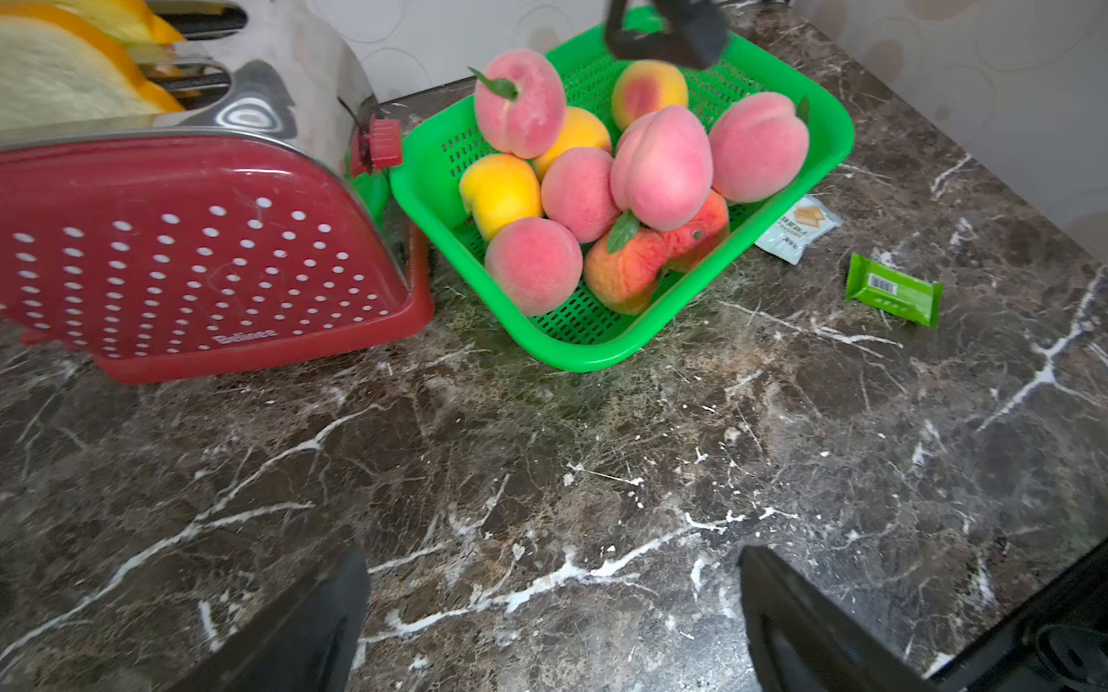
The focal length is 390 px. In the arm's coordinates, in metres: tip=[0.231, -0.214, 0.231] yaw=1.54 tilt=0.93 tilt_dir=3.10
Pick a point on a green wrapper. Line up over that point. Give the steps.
Green wrapper: pixel (879, 286)
Spot straight below the gripper: (543, 552)
Offset right in the picture ≈ 0.325 m
Offset up in the picture ≈ 0.216 m
Picture right, in the arm's axes = (cos(yaw), sin(yaw)) = (cos(1.54), sin(1.54)) = (0.031, 1.000)
Picture up, in the arm's axes = (-sin(yaw), cos(yaw)) = (-1.000, 0.031)
Move = offset right × picture right + offset up × picture up = 0.325 × (0.031, 1.000) + 0.216 × (-1.000, 0.031) = (-0.206, 0.332) m
Goal = tip + move = (0.231, -0.214) + (-0.206, 0.332) = (0.025, 0.118) m
Distance to move = √((-0.206)² + 0.332²) = 0.391 m
Lined up already (within 0.02 m)? 0.391 ≥ 0.02, so no
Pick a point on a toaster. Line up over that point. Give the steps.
Toaster: pixel (202, 251)
Spot straight below the gripper: (543, 552)
Offset right in the picture ≈ -0.206 m
Offset up in the picture ≈ 0.152 m
Picture right, in the arm's axes = (cos(yaw), sin(yaw)) = (cos(1.54), sin(1.54)) = (0.031, 1.000)
Picture up, in the arm's axes = (-sin(yaw), cos(yaw)) = (-1.000, 0.031)
Move = offset right × picture right + offset up × picture up = -0.206 × (0.031, 1.000) + 0.152 × (-1.000, 0.031) = (-0.158, -0.201) m
Goal = tip + move = (0.231, -0.214) + (-0.158, -0.201) = (0.073, -0.415) m
Distance to move = √((-0.158)² + (-0.201)²) = 0.256 m
Lined up already (within 0.02 m)? 0.256 ≥ 0.02, so no
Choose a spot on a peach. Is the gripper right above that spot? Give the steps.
Peach: pixel (759, 135)
Spot straight below the gripper: (543, 552)
Offset right in the picture ≈ 0.163 m
Offset up in the picture ≈ 0.269 m
Picture right, in the arm's axes = (cos(yaw), sin(yaw)) = (cos(1.54), sin(1.54)) = (0.031, 1.000)
Picture up, in the arm's axes = (-sin(yaw), cos(yaw)) = (-1.000, 0.031)
Move = offset right × picture right + offset up × picture up = 0.163 × (0.031, 1.000) + 0.269 × (-1.000, 0.031) = (-0.264, 0.171) m
Goal = tip + move = (0.231, -0.214) + (-0.264, 0.171) = (-0.033, -0.043) m
Distance to move = √((-0.264)² + 0.171²) = 0.315 m
Lined up (within 0.02 m)? 0.315 ≥ 0.02, so no
